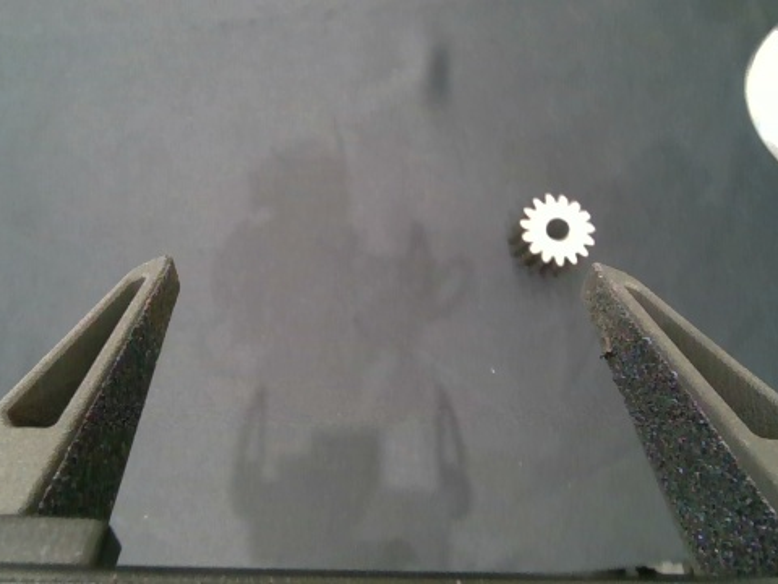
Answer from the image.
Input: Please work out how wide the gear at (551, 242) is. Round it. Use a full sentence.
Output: In reality, the gear at (551, 242) is 4 centimetres wide.
